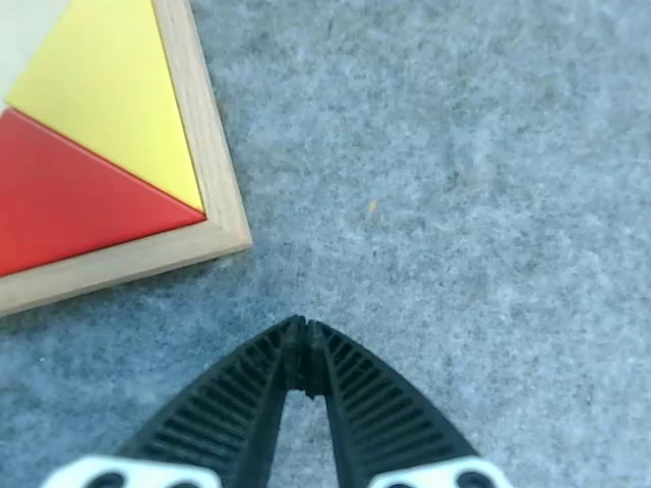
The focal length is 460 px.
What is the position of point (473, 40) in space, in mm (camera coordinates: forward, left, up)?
(150, -44, 66)

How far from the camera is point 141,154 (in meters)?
0.134

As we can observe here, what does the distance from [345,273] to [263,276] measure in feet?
0.081

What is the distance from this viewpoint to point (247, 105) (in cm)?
14.6

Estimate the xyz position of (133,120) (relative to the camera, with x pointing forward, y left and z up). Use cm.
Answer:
(13.5, 6.0, 3.6)

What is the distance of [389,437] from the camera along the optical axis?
84 millimetres

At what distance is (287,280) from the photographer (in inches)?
5.46

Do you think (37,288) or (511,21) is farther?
(511,21)

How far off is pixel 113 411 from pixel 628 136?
17.7cm

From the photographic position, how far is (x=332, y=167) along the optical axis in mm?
144

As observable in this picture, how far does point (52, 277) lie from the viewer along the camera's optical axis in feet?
0.425

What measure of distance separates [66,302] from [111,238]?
2.6cm

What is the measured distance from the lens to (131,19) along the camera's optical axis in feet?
0.458

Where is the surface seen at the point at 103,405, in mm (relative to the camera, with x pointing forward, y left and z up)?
(133, 67, -47)

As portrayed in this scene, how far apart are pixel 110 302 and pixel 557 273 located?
0.442 ft

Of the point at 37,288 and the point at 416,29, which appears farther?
the point at 416,29

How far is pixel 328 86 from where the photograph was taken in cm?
14.7

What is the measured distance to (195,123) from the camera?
137 millimetres

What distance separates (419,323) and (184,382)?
0.071 m

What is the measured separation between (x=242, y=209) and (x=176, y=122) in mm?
32
